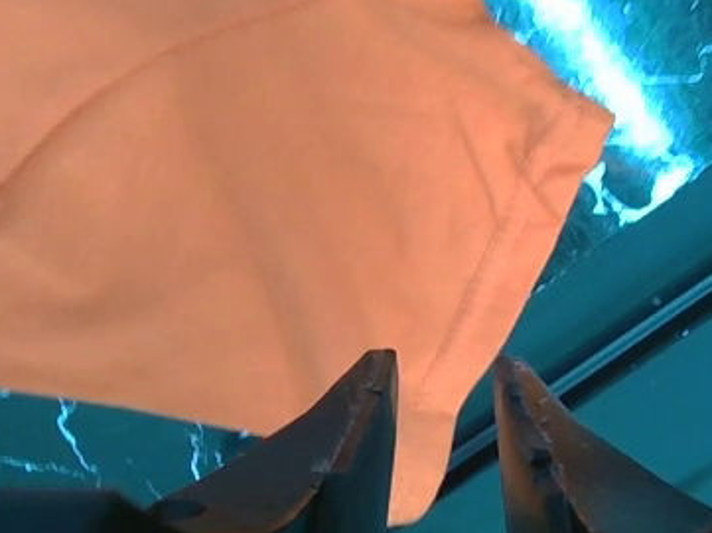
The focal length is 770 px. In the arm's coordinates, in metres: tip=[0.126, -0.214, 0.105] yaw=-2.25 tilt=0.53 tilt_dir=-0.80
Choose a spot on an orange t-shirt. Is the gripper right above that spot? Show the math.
Orange t-shirt: at (190, 133)
Spot straight below the gripper: (425, 235)
Offset right in the picture ≈ -0.069 m
Offset up in the picture ≈ 0.031 m
Picture right, in the arm's axes = (cos(yaw), sin(yaw)) = (cos(-2.25), sin(-2.25)) = (-0.628, -0.778)
Picture up, in the arm's axes = (-sin(yaw), cos(yaw)) = (0.778, -0.628)
Move = offset right * picture right + offset up * picture up = -0.069 * (-0.628, -0.778) + 0.031 * (0.778, -0.628) = (0.067, 0.034) m
Goal = tip + move = (0.126, -0.214) + (0.067, 0.034) = (0.193, -0.180) m
Length of the move = sqrt(0.067^2 + 0.034^2) = 0.075 m
Lined up (within 0.02 m)? 0.075 >= 0.02, so no
